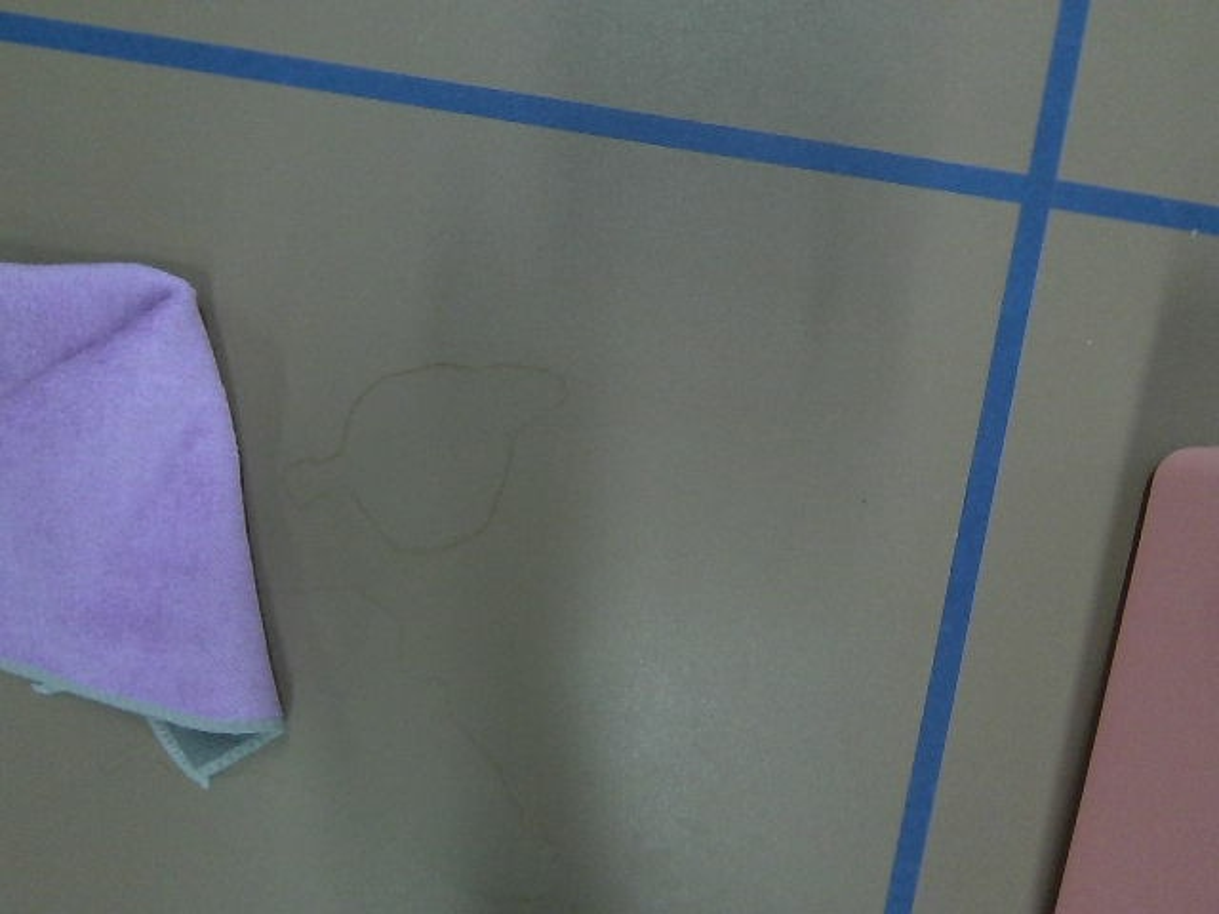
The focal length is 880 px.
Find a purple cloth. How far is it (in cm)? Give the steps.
Pixel: (128, 600)
Edge pixels: (140, 267), (140, 713)
Apparent size = 713 - 267 = 446 px
True size ≈ 15.3 cm
Depth = focal length × true size / apparent size = 880 × 15.3 / 446 = 30.2 cm
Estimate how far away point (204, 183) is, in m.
0.31
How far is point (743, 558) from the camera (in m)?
0.32
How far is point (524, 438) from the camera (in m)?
0.32
